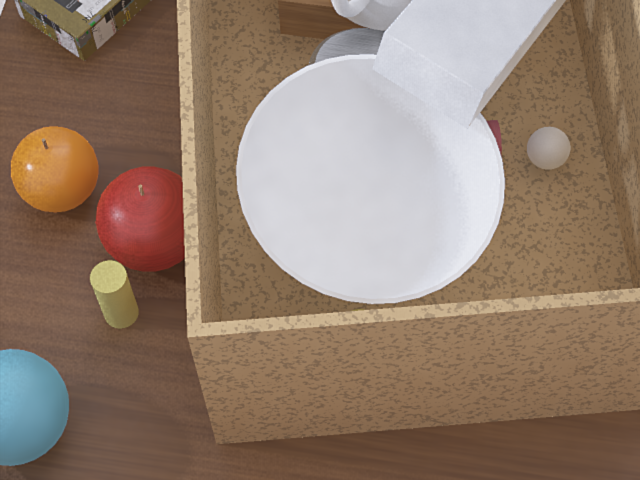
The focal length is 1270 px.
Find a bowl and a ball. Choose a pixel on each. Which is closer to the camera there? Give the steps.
Bowl: pixel (366, 184), depth ≈ 81.0 cm
Ball: pixel (548, 148), depth ≈ 90.5 cm
Comparison: 81.0 < 90.5
Answer: bowl
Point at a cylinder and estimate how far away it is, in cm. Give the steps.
Location: (114, 294)
Edges: (98, 300), (131, 289)
Size in the image = sqrt((131 - 98)^2 + (300 - 289)^2) = 35 px
Real size ≈ 2.3 cm
Depth = focal length * real size / size in the image = 1270 * 2.3 / 35 = 83.5 cm
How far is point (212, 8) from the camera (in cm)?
100.7
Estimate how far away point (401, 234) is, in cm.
80.1
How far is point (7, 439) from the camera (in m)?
0.780
